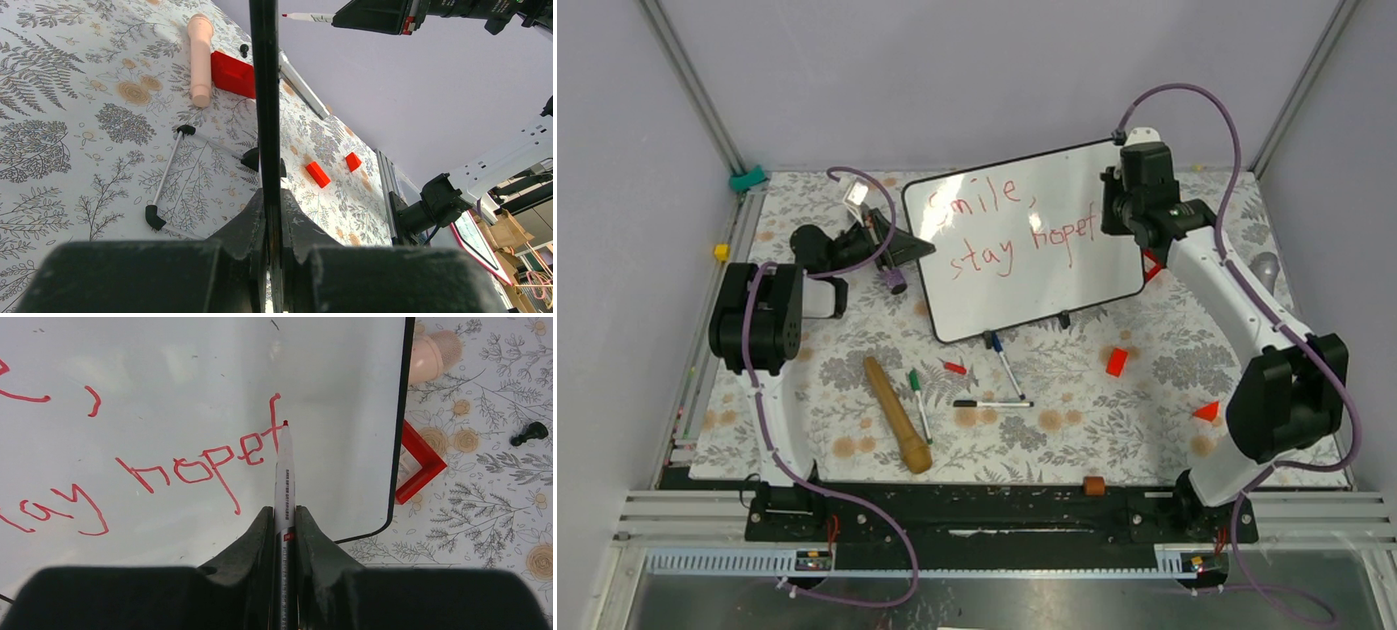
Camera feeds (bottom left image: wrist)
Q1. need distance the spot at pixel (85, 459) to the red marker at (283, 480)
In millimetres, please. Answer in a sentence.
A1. Measured point to point, the spot at pixel (85, 459) and the red marker at (283, 480) are 153 mm apart.

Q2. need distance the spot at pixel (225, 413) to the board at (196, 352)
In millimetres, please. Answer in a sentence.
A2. Measured point to point, the spot at pixel (225, 413) and the board at (196, 352) are 43 mm apart.

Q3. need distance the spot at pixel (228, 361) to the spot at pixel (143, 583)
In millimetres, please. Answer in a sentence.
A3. Measured point to point, the spot at pixel (228, 361) and the spot at pixel (143, 583) are 168 mm apart.

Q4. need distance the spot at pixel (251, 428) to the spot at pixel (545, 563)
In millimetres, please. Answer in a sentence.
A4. Measured point to point, the spot at pixel (251, 428) and the spot at pixel (545, 563) are 362 mm apart.

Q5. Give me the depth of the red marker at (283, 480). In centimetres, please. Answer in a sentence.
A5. The estimated depth of the red marker at (283, 480) from the camera is 15.4 cm.

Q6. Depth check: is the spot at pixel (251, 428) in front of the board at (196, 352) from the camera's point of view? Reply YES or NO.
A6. NO.

